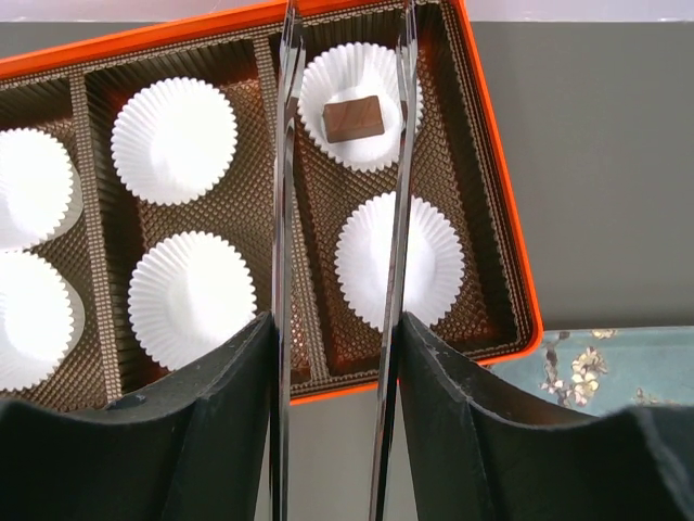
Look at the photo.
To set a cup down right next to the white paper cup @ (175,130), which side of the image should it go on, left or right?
Left.
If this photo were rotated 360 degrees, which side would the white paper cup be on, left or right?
Left.
